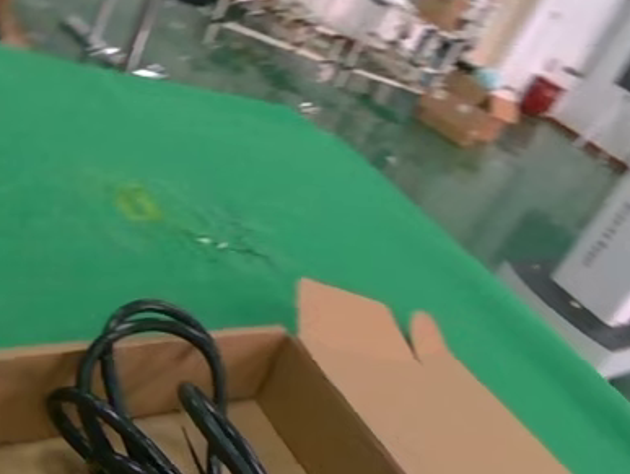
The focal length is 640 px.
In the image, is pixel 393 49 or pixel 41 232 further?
pixel 393 49

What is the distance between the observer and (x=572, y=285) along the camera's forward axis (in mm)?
2326

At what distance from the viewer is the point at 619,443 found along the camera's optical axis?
0.550 m

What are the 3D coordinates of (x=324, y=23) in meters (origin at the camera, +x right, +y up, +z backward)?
(0.076, 1.640, -4.891)

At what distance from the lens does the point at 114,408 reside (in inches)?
10.96

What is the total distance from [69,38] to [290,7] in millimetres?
1996

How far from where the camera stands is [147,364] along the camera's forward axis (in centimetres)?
32.3

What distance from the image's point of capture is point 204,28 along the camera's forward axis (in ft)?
15.188

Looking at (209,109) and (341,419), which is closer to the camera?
(341,419)

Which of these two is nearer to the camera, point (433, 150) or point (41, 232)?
point (41, 232)

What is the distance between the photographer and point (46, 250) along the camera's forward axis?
1.404ft

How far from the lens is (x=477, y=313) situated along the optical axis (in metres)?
0.648

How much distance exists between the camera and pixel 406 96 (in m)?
5.515

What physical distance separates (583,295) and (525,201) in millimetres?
2167

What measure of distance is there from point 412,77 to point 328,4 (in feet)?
3.433

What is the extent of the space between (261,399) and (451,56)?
5296 millimetres

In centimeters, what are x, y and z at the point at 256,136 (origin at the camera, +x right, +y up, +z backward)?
(-7.2, 12.5, -79.2)
